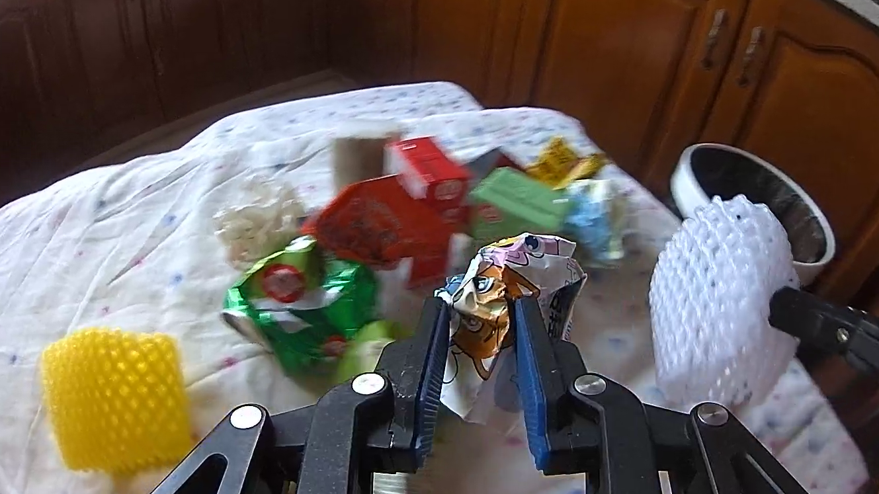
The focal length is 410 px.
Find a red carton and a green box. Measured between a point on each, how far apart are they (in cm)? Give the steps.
Red carton: at (424, 172), depth ≈ 21.2 cm
Green box: at (509, 202), depth ≈ 20.4 cm
Difference in the image plane ≈ 4.6 cm
Depth difference = 21.2 − 20.4 = 0.8 cm
Total distance = √(difference in the image plane² + depth difference²) = √(4.6² + 0.8²) = 4.7 cm
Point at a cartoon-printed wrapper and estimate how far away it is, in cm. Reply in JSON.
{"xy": [528, 264], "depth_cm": 12.7}
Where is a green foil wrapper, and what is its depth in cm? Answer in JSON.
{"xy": [299, 303], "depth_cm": 20.1}
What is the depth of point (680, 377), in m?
0.170
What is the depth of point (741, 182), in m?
0.424
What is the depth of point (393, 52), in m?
1.185
